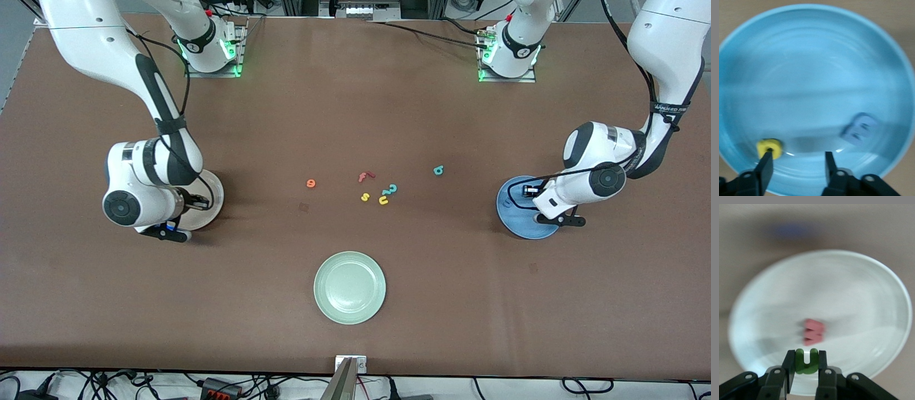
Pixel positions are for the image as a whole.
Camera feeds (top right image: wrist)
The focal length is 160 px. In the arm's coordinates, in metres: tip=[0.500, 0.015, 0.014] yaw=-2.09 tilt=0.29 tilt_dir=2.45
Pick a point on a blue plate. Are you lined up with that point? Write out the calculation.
Blue plate: pixel (808, 49)
Going straight down, the gripper lands at: (800, 149)
Error right in the picture ≈ 0.011 m
Error up in the picture ≈ 0.109 m
Picture right, in the arm's axes = (cos(yaw), sin(yaw)) = (cos(-2.09), sin(-2.09)) = (-0.496, -0.868)
Picture up, in the arm's axes = (-sin(yaw), cos(yaw)) = (0.868, -0.496)
Move = error right × picture right + error up × picture up = 0.011 × (-0.496, -0.868) + 0.109 × (0.868, -0.496) = (0.089, -0.064) m
Target = tip + move = (0.500, 0.015) + (0.089, -0.064) = (0.589, -0.049) m
Distance to move = √(0.089² + (-0.064)²) = 0.110 m
Lined up (within 0.02 m)? 0.110 ≥ 0.02, so no
